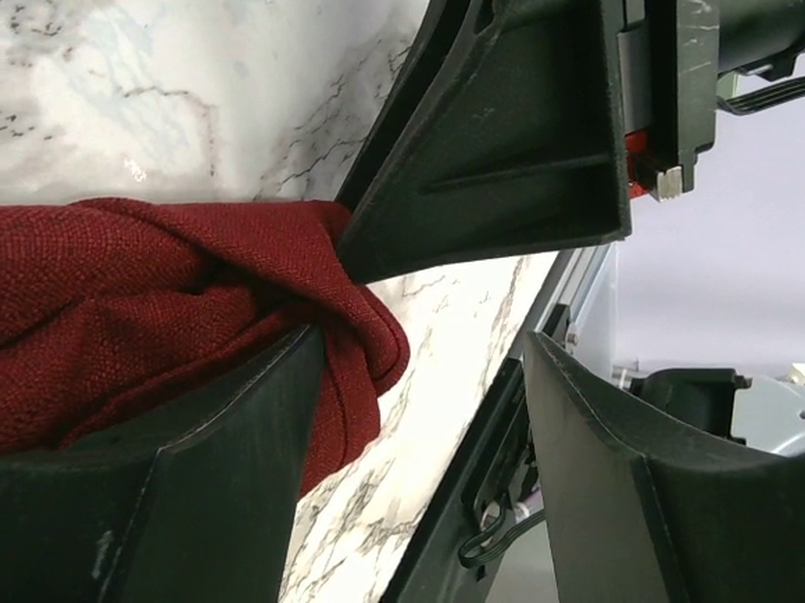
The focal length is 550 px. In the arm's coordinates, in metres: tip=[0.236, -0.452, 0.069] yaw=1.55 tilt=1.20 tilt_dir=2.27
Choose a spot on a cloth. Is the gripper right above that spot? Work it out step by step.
Cloth: at (133, 301)
Going straight down, the gripper lands at: (363, 334)
Offset right in the picture ≈ -0.057 m
Offset up in the picture ≈ 0.022 m
Picture right, in the arm's axes = (cos(yaw), sin(yaw)) = (cos(1.55), sin(1.55)) = (0.021, 1.000)
Picture up, in the arm's axes = (-sin(yaw), cos(yaw)) = (-1.000, 0.021)
Move = offset right × picture right + offset up × picture up = -0.057 × (0.021, 1.000) + 0.022 × (-1.000, 0.021) = (-0.023, -0.057) m
New position = tip + move = (0.236, -0.452) + (-0.023, -0.057) = (0.213, -0.509) m
Distance to move = √((-0.023)² + (-0.057)²) = 0.061 m
Lined up (within 0.02 m)? 0.061 ≥ 0.02, so no
